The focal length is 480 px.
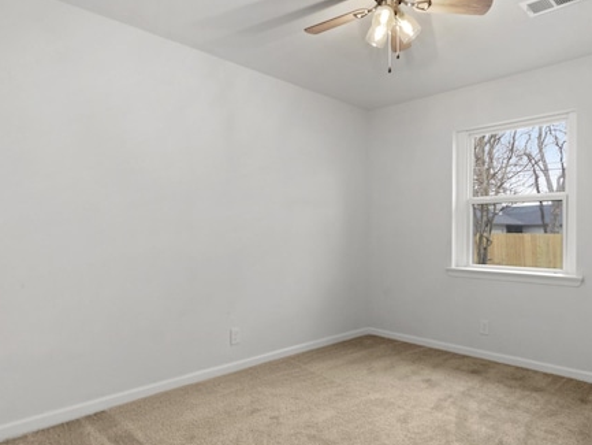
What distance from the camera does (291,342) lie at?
409 centimetres

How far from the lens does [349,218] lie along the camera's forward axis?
15.2 feet

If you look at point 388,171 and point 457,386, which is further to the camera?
point 388,171

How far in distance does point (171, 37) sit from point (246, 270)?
1731mm

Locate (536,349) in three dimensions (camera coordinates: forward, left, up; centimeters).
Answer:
(348, -185, -98)

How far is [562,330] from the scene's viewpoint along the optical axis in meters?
3.33

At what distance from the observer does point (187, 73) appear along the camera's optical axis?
3.46 meters

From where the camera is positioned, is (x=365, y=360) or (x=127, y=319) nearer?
(x=127, y=319)

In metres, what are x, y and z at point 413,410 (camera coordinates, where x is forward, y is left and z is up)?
(2.85, -0.72, -1.15)

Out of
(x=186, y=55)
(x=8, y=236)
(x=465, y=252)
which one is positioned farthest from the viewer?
(x=465, y=252)

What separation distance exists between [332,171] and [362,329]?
159 centimetres

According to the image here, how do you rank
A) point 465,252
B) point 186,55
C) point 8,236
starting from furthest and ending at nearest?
1. point 465,252
2. point 186,55
3. point 8,236

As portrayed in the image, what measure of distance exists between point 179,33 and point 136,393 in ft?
7.70

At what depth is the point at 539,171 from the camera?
11.9 feet

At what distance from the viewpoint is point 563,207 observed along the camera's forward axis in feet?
11.3

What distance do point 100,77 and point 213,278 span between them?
151cm

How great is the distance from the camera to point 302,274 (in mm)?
4196

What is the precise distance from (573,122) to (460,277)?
151 cm

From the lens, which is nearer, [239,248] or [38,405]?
[38,405]

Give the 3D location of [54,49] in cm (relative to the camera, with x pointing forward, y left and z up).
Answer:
(289, 136, 97)

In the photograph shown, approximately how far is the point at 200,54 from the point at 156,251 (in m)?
1.43

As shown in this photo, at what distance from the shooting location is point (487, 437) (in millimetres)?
2450

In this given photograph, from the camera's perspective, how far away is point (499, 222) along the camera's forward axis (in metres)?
3.90
